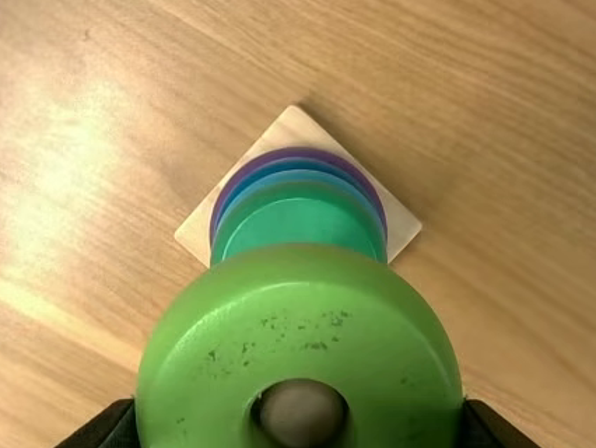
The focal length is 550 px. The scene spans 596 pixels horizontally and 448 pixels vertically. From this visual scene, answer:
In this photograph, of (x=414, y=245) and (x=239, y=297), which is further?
(x=414, y=245)

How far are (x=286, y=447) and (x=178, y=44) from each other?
0.693ft

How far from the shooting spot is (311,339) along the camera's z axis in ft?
0.256

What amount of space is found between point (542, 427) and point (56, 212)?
281 millimetres

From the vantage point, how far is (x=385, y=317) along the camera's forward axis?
3.09 inches

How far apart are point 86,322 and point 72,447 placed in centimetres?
22.1

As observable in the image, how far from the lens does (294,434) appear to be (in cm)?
8.9

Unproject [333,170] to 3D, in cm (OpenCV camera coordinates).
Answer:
(1.4, -2.1, 20.9)

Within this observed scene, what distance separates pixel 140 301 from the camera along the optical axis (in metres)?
0.277

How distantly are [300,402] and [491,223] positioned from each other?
211 mm

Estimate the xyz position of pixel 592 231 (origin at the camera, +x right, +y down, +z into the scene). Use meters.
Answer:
(0.150, 0.004, 0.274)

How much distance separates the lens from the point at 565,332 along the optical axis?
28.4 cm

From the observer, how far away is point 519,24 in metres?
0.254

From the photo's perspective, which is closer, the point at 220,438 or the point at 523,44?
the point at 220,438

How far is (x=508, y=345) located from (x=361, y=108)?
14.6cm

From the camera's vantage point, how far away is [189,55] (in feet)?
0.837

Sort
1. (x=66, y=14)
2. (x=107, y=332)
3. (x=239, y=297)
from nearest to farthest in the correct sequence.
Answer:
1. (x=239, y=297)
2. (x=66, y=14)
3. (x=107, y=332)

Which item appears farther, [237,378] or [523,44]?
[523,44]

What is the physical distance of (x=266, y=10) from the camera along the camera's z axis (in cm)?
25.2

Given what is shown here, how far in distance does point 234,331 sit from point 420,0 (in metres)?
0.221

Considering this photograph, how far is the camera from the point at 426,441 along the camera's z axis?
83mm

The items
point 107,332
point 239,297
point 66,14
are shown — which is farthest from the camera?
point 107,332

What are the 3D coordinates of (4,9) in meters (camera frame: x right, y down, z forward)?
(-0.135, -0.099, 0.250)
